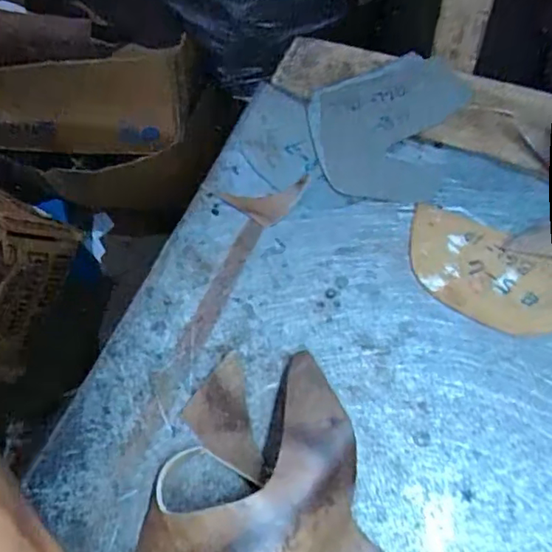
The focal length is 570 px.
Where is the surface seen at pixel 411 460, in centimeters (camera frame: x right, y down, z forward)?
(8.2, 11.2, 34.7)

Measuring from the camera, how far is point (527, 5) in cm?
45.5

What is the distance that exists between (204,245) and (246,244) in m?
0.031

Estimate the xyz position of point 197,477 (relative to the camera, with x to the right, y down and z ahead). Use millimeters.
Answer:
(-48, 122, 348)

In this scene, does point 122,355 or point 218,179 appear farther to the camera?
point 218,179

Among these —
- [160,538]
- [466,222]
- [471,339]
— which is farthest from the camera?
[466,222]

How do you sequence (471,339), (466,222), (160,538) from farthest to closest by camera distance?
(466,222), (471,339), (160,538)

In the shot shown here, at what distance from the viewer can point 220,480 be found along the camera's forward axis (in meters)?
0.346

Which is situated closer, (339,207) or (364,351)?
(364,351)

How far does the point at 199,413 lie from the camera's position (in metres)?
0.364

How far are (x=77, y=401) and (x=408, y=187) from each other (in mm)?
279

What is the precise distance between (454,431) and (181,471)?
169 mm

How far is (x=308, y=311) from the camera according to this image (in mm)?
395

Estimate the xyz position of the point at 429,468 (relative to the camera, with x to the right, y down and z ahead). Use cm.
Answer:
(9.3, 11.6, 34.4)

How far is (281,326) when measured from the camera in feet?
1.286

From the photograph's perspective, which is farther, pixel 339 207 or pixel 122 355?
pixel 339 207

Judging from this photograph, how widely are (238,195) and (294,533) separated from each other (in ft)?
0.809

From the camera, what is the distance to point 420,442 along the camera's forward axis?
351mm

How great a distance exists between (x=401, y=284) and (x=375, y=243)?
1.44 inches

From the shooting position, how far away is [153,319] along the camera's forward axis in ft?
1.300

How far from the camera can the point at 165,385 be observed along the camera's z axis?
0.375 m

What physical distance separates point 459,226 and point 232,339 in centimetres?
18.3

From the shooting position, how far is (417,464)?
0.346m
